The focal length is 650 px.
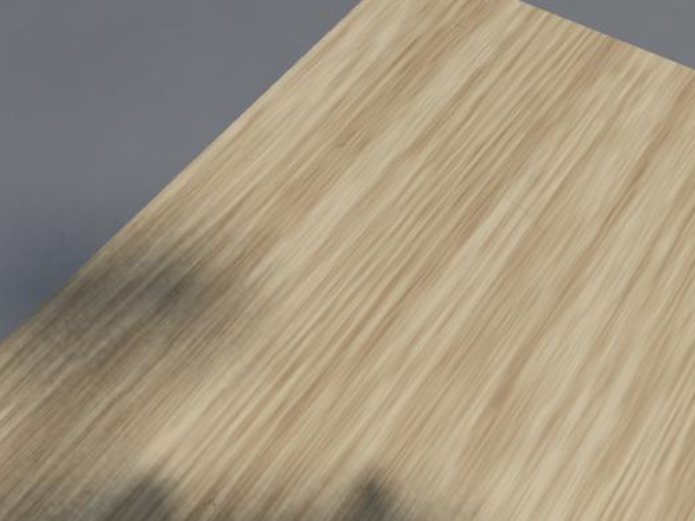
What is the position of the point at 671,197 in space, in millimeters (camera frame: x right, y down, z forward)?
(90, -18, 186)

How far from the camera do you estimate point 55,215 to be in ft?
0.64

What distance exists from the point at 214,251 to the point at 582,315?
10.1cm

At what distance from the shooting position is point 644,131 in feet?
0.65

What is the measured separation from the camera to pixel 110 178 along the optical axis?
202mm

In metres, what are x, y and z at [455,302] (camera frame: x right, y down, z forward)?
(0.028, 0.011, 0.173)

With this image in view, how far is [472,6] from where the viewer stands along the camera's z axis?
231mm

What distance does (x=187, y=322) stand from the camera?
0.570 feet

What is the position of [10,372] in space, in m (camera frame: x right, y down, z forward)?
(-0.090, 0.030, 0.169)

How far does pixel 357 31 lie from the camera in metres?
0.23

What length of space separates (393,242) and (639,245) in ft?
0.22

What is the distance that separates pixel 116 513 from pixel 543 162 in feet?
0.49

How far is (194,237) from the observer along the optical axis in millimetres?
188

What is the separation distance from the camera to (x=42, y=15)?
9.61 inches

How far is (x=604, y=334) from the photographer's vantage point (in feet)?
0.55
